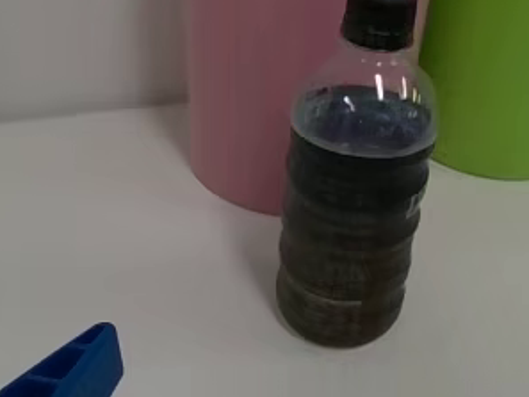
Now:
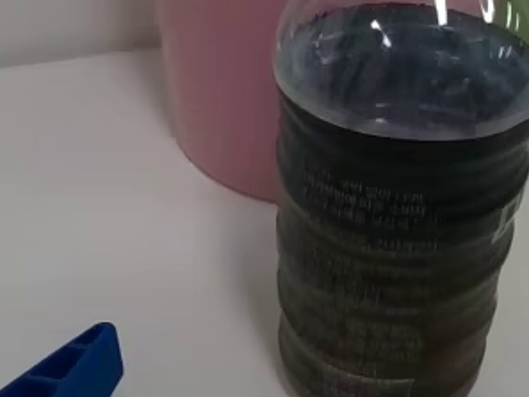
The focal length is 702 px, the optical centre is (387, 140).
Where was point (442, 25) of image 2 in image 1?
[380, 100]
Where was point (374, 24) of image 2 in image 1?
[346, 98]
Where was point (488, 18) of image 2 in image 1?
[403, 97]
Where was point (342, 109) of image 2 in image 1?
[328, 141]
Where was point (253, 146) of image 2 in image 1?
[254, 172]
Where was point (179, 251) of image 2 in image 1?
[203, 241]
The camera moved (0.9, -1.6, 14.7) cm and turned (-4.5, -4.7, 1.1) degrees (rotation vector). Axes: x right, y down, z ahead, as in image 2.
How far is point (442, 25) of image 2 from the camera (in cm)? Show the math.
In image 1: (380, 100)
Lens distortion: small
With the camera's turn undone = (380, 100) rotated by (4.5, 4.7, -1.1) degrees = (437, 44)
Shift in y = 44 - 25 = 19 px
Pixels from centre = 44 - 140 = -96 px
Depth = (focal length * move down - pixels from centre * move ahead) / shift = (702 * (-1.6) - (-96) * 14.7) / 19 = (-1123.2 - (-1411.2)) / 19 = 288 / 19 = 15.2 cm
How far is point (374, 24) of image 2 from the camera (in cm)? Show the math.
In image 1: (346, 98)
Lens distortion: small
With the camera's turn undone = (346, 98) rotated by (4.5, 4.7, -1.1) degrees = (402, 43)
Shift in x = 402 - 374 = 28 px
Pixels from centre = 402 - 387 = 15 px
Depth = (focal length * move right - pixels from centre * move ahead) / shift = (702 * 0.9 - 15 * 14.7) / 28 = (631.8 - 220.5) / 28 = 411.3 / 28 = 14.7 cm
